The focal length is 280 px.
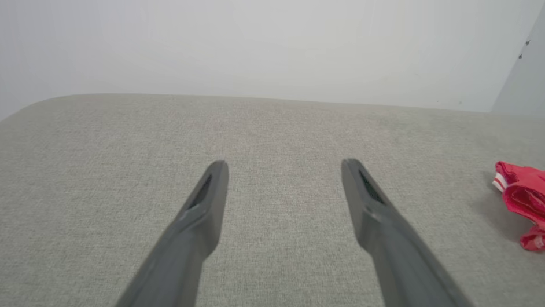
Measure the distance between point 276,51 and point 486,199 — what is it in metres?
0.467

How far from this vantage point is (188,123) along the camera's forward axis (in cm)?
40.0

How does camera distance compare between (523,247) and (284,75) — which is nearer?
(523,247)

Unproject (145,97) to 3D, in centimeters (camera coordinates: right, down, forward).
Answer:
(-21.4, -9.6, 48.3)

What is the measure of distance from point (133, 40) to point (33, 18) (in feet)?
0.603

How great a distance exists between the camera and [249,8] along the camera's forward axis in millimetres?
550

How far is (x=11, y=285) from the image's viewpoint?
0.698ft

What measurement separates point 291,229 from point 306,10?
0.475 meters

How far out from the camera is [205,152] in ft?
1.120

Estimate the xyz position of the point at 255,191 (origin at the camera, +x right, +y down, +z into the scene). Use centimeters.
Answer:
(-1.7, 3.7, 29.2)

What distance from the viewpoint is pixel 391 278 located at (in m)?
0.069

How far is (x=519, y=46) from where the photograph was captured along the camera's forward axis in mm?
654

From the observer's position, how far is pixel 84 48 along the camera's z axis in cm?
56.6

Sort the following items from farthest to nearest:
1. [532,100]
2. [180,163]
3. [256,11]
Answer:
[532,100], [256,11], [180,163]

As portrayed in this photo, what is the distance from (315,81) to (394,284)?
0.623 metres

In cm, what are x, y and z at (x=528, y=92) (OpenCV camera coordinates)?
(71.8, -16.8, 73.3)

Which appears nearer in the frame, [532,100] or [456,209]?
[456,209]

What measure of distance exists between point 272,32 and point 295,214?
1.447 feet

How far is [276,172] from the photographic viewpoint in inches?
12.40

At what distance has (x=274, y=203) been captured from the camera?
0.280 metres

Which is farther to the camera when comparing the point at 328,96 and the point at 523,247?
the point at 328,96

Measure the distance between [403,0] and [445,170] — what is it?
0.423 m

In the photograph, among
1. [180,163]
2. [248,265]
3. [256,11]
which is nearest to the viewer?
[248,265]
